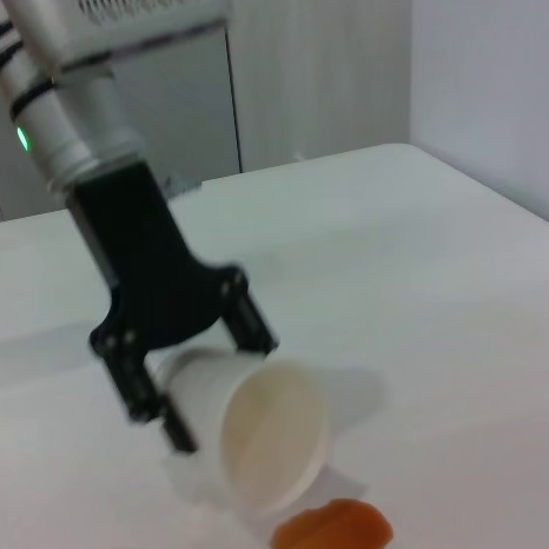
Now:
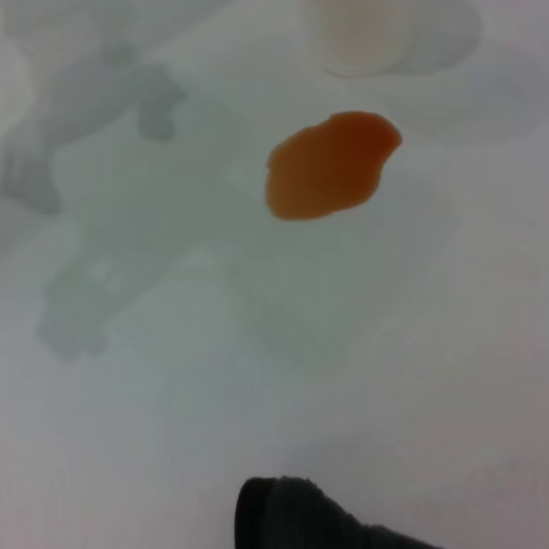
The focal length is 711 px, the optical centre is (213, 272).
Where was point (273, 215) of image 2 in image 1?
out of view
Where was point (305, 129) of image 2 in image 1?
[308, 509]
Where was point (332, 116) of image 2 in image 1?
[333, 499]
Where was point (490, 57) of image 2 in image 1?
[475, 460]
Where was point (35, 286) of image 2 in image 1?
out of view
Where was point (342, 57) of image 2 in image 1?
[344, 442]
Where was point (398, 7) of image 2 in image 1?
[394, 401]
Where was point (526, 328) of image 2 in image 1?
out of view
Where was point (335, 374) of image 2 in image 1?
out of view
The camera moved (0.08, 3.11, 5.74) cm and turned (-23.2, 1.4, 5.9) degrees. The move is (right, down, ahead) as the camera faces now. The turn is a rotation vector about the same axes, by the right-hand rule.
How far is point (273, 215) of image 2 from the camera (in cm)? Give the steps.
Same point in image 1: out of view, so can't triangulate
Estimated depth: about 32.7 cm
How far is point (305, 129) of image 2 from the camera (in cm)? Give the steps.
Same point in image 1: (308, 509)
Lens distortion: small
With the camera's turn undone = (308, 509) rotated by (23.2, -1.4, -5.9) degrees = (294, 203)
Shift in y = 203 - 129 = 74 px
Pixels from centre = 203 - 272 = -69 px
Depth = (focal length * move down - pixels from centre * move ahead) / shift = (711 * 3.11 - (-69) * 5.74) / 74 = (2211.21 - (-396.06)) / 74 = 2607.27 / 74 = 35.2 cm
